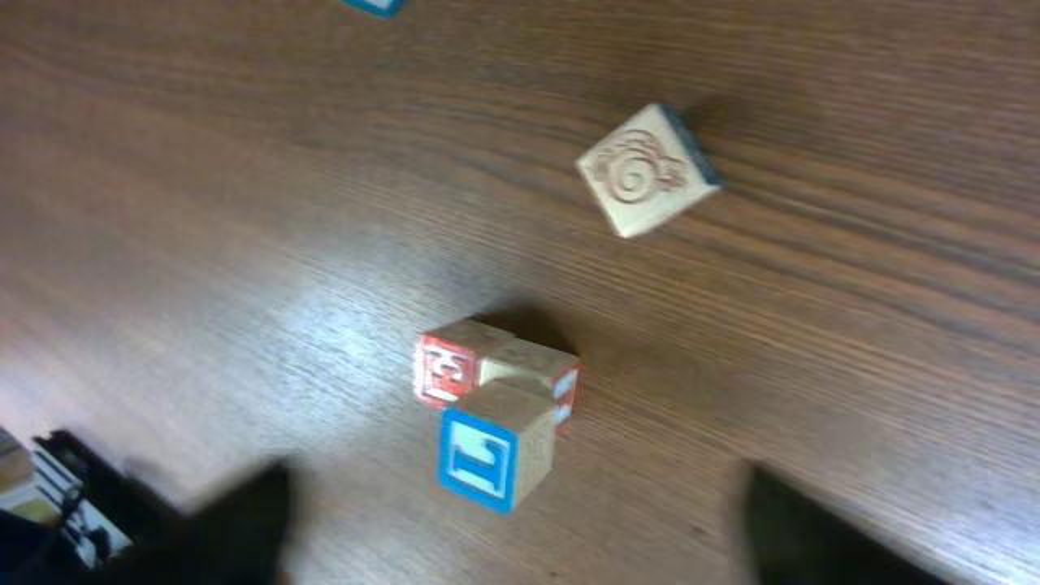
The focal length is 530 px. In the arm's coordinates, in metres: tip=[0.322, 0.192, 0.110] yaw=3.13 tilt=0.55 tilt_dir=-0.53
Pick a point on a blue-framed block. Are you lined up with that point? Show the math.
Blue-framed block: at (478, 444)
Spot straight below the gripper: (665, 337)
Error right in the picture ≈ -0.047 m
Error up in the picture ≈ -0.029 m
Picture right, in the arm's axes = (cos(yaw), sin(yaw)) = (cos(3.13), sin(3.13)) = (-1.000, 0.012)
Picture up, in the arm's axes = (-sin(yaw), cos(yaw)) = (-0.012, -1.000)
Move = error right × picture right + error up × picture up = -0.047 × (-1.000, 0.012) + (-0.029) × (-0.012, -1.000) = (0.047, 0.028) m
Target = tip + move = (0.322, 0.192) + (0.047, 0.028) = (0.369, 0.220) m
Distance to move = √(0.047² + 0.028²) = 0.055 m
Lined up (within 0.02 m)? 0.055 ≥ 0.02, so no
